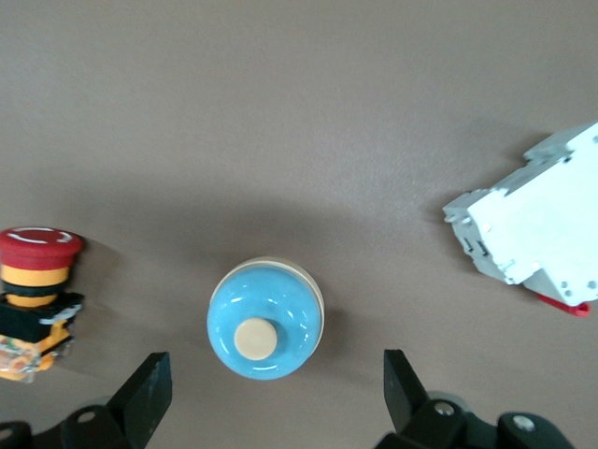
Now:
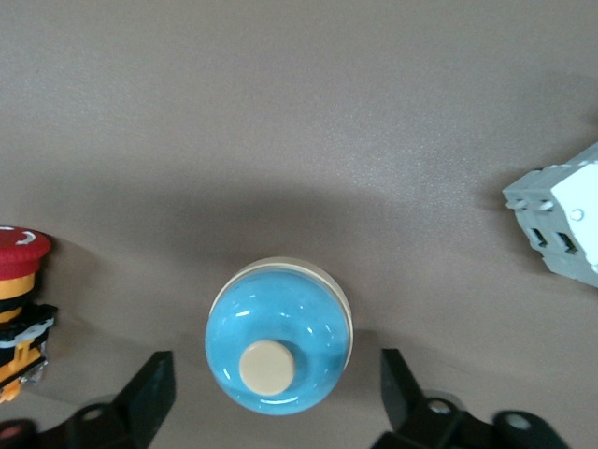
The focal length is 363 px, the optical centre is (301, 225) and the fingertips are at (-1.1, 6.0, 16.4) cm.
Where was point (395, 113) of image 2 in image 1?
[360, 145]
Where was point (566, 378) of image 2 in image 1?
[491, 356]
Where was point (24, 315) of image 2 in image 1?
[60, 300]
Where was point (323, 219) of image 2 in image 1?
[303, 227]
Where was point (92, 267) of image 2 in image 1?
[115, 263]
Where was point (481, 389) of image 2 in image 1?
[427, 365]
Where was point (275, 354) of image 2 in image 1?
[262, 329]
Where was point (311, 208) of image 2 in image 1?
[293, 218]
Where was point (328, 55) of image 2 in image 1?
[308, 99]
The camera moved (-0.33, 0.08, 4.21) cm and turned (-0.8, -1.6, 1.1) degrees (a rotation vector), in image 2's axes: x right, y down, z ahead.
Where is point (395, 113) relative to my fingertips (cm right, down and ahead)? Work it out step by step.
Same point in image 1: (360, 145)
Lens distortion: small
Without the rotation = (360, 145) rotated by (0.8, 1.6, -1.1) degrees = (369, 138)
Shift in x = 369 - 395 = -26 px
Pixels from centre = 369 - 301 = 68 px
Depth = (focal length · move right - pixels from centre · move ahead) / shift = (363 · (-0.33) - 68 · 4.21) / (-26) = (-119.79 - 286.28) / (-26) = -406.07 / (-26) = 15.6 cm
Right of the camera = (x - centre x) · depth / focal length = (395 - 301) · 15.6 / 363 = 4.0 cm
Down from the camera = (y - centre y) · depth / focal length = (113 - 225) · 15.6 / 363 = -4.8 cm
Offset = (right, down, depth) - fingertips = (4.0, -4.8, 15.6) - (-1.1, 6.0, 16.4) = (5.1, -10.8, -0.8) cm
Between the fingers? no
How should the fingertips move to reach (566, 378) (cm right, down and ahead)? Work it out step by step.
Same point in image 1: (491, 356)
Lens distortion: small
Without the rotation = (491, 356) rotated by (0.8, 1.6, -1.1) degrees = (506, 348)
Shift in x = 506 - 566 = -60 px
Pixels from centre = 506 - 301 = 205 px
Depth = (focal length · move right - pixels from centre · move ahead) / shift = (363 · (-0.33) - 205 · 4.21) / (-60) = (-119.79 - 863.05) / (-60) = -982.84 / (-60) = 16.4 cm
Right of the camera ≈ 12.2 cm
Down from the camera ≈ 7.0 cm
Offset = (right, down, depth) - fingertips = (12.2, 7.0, 16.4) - (-1.1, 6.0, 16.4) = (13.3, 1.0, 0.0) cm
Between the fingers? no
